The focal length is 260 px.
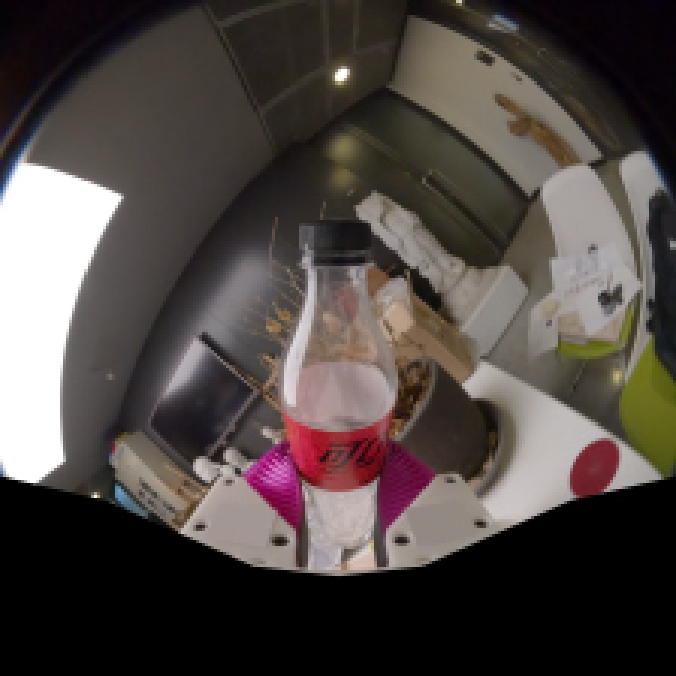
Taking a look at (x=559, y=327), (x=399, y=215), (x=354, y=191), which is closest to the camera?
(x=559, y=327)

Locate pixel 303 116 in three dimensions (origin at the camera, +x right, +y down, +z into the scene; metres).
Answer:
(-0.375, -2.275, 1.967)

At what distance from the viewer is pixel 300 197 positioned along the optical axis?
2401 mm

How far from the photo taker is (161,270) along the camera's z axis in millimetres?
2071

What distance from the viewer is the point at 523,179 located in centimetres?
243.2

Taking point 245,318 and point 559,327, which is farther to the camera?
point 245,318

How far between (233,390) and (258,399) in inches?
10.50

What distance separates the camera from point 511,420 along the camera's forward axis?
0.401m

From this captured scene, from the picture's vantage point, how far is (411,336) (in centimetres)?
62.0

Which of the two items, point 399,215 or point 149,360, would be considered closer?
point 399,215

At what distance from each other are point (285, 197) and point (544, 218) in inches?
115.48

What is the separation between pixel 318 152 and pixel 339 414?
3.033m

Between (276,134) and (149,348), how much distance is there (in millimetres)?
2755

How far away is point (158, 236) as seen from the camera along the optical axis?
1.705 meters

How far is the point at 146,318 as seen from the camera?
2.318 m

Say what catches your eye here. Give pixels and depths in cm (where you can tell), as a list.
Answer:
- red label (339,460)
- white worktop (538,454): 29.1 cm

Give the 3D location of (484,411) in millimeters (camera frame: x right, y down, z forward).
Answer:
(294, 153, 463)

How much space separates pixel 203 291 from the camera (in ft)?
8.154
